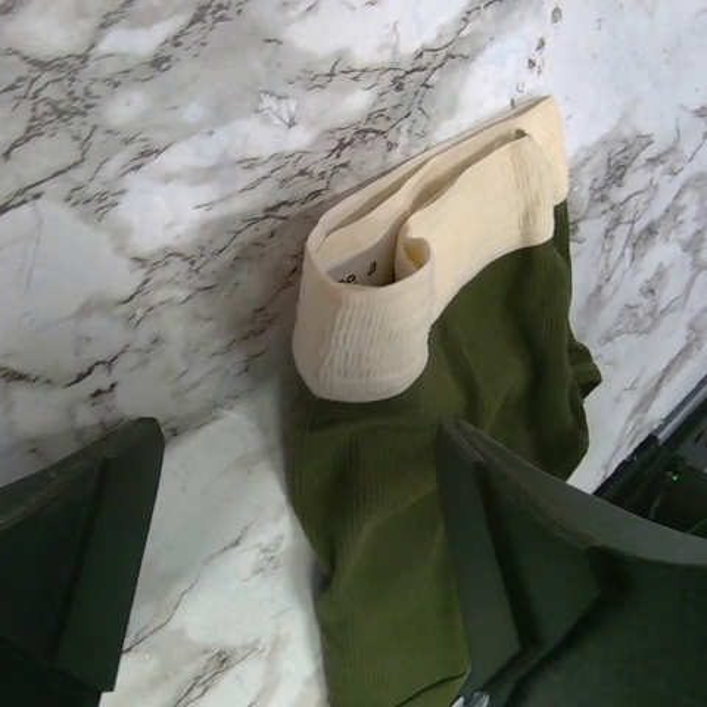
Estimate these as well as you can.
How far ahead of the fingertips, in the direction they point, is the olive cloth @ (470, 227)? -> roughly 0.068 m
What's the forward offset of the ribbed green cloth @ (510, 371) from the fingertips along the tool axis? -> roughly 0.055 m
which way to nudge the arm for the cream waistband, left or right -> right
